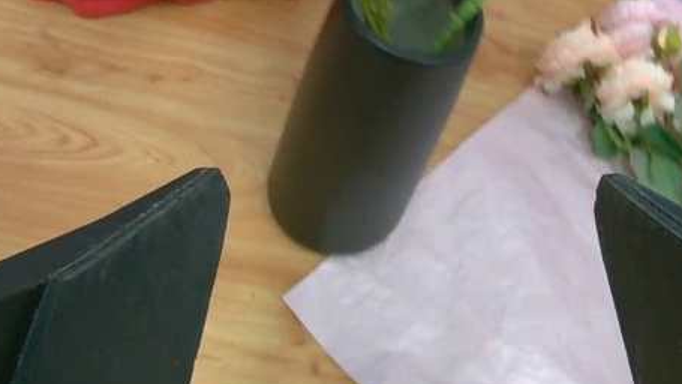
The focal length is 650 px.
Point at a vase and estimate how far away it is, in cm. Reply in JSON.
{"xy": [378, 89], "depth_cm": 30.3}
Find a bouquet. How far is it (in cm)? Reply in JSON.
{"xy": [678, 93], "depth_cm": 55.3}
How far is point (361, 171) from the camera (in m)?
0.359
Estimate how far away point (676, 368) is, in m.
0.102
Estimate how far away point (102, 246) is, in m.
0.095
